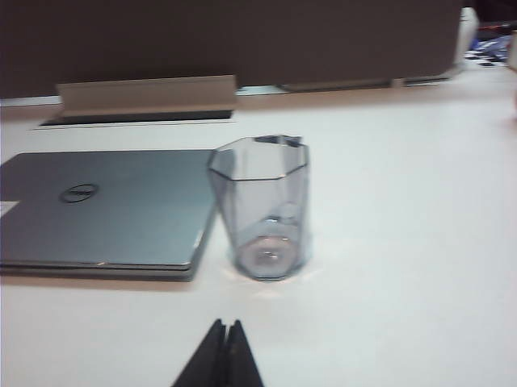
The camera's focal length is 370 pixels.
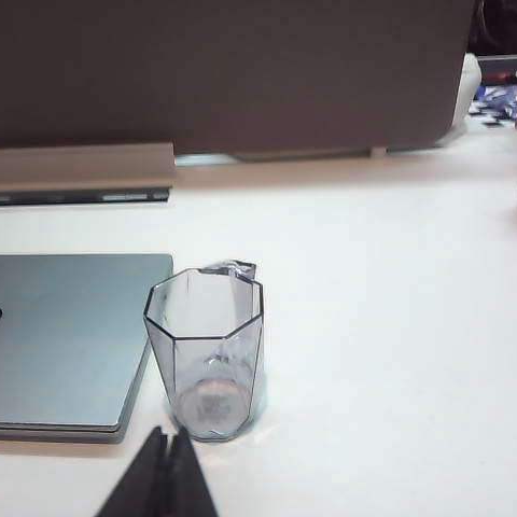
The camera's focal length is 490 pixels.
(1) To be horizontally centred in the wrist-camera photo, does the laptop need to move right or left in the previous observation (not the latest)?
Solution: right
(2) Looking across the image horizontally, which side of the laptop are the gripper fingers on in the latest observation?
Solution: right
